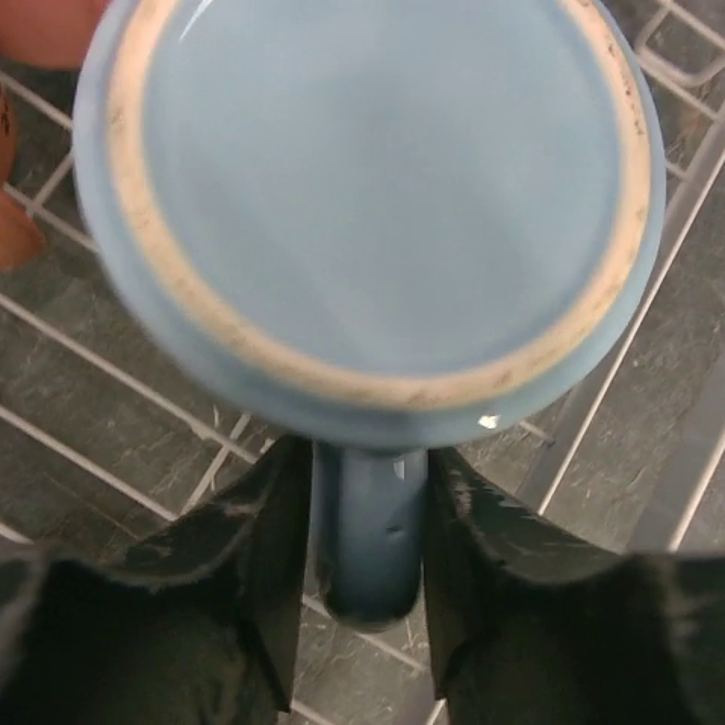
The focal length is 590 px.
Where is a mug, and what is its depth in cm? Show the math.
Location: (377, 211)
Endpoints: (135, 313), (631, 313)
Size in pixels = 631 - 135 = 496 px
Physical size ≈ 7.8 cm
Depth = focal length · physical size / size in pixels = 590 · 7.8 / 496 = 9.3 cm
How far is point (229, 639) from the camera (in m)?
0.060
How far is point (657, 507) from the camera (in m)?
0.237
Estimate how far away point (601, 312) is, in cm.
9.3
